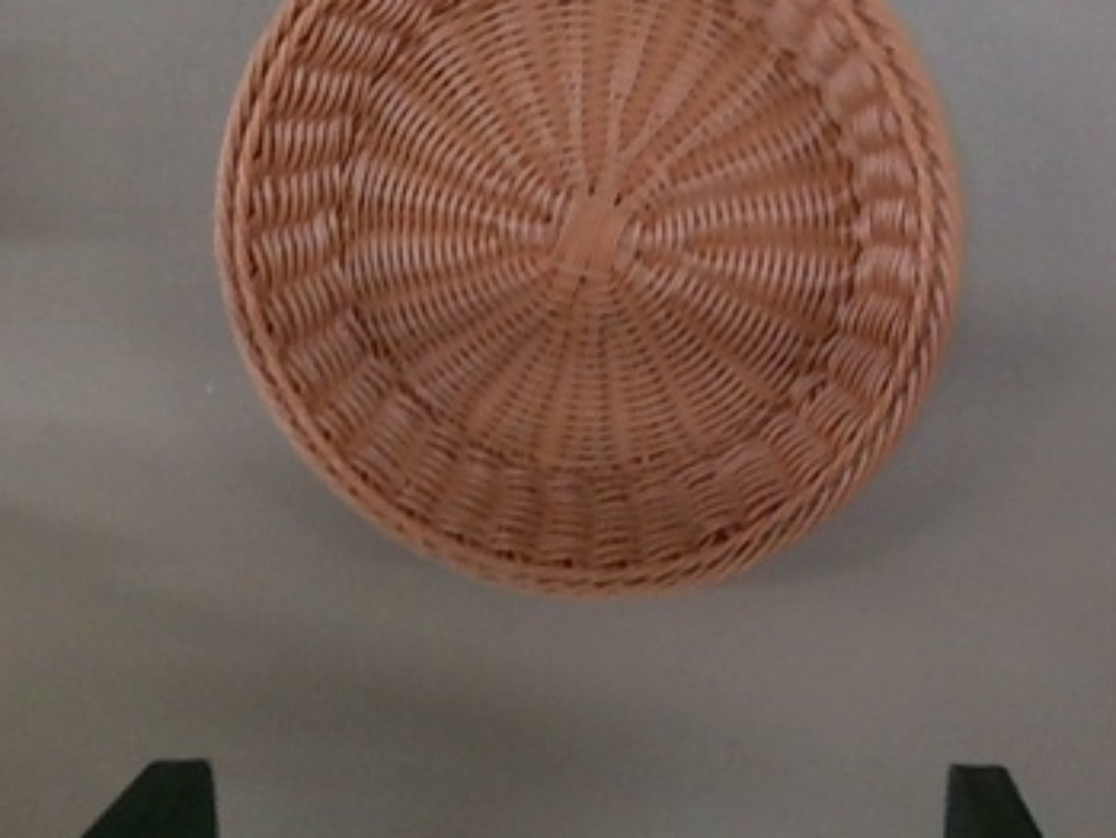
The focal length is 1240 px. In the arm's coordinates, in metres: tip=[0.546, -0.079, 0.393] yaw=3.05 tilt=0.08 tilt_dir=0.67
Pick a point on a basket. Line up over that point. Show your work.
Basket: pixel (593, 190)
Where the gripper would land: (699, 313)
Offset right in the picture ≈ -0.044 m
Offset up in the picture ≈ 0.053 m
Picture right, in the arm's axes = (cos(yaw), sin(yaw)) = (cos(3.05), sin(3.05)) = (-0.996, 0.091)
Picture up, in the arm's axes = (-sin(yaw), cos(yaw)) = (-0.091, -0.996)
Move = offset right · picture right + offset up · picture up = -0.044 · (-0.996, 0.091) + 0.053 · (-0.091, -0.996) = (0.039, -0.057) m
Target = tip + move = (0.546, -0.079) + (0.039, -0.057) = (0.585, -0.136) m
Distance to move = √(0.039² + (-0.057)²) = 0.069 m
Lined up already (within 0.02 m)? 0.069 ≥ 0.02, so no
